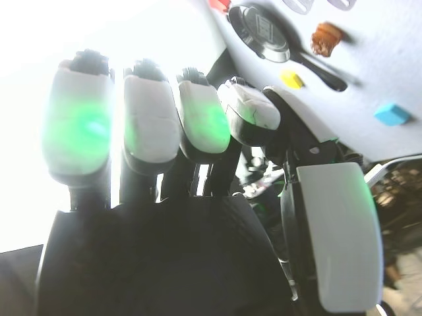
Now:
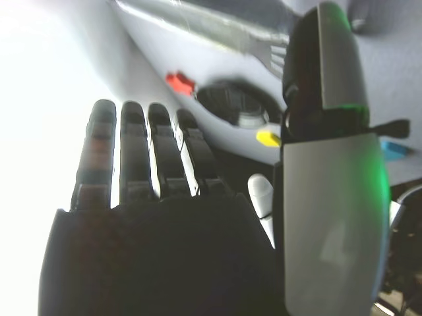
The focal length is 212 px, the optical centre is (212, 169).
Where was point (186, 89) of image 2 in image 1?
[221, 7]
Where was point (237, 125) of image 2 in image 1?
[262, 57]
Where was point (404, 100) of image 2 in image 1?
[410, 58]
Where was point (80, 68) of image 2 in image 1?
out of view
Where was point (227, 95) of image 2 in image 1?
[257, 21]
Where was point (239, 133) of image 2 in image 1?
[264, 68]
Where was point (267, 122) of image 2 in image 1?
[288, 60]
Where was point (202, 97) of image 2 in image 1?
[234, 19]
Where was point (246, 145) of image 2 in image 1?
[271, 84]
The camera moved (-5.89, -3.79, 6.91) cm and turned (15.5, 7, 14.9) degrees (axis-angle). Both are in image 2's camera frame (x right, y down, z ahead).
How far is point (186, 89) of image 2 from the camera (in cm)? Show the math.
In image 1: (221, 7)
Lens distortion: too large to triangulate
Estimated depth ≈ 44.9 cm
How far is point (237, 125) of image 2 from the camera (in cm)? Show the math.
In image 1: (262, 57)
Lens distortion: small
Corrected for the turn = (262, 57) rotated by (-15.5, -7, -14.9) degrees = (212, 118)
Shift in x = 212 - 237 = -25 px
Pixels from centre = 212 - 212 = 0 px
Depth = (focal length · move right - pixels from centre · move ahead) / shift = (212 · (-5.89) - 0 · 6.91) / (-25) = (-1248.68 - 0) / (-25) = -1248.68 / (-25) = 49.9 cm
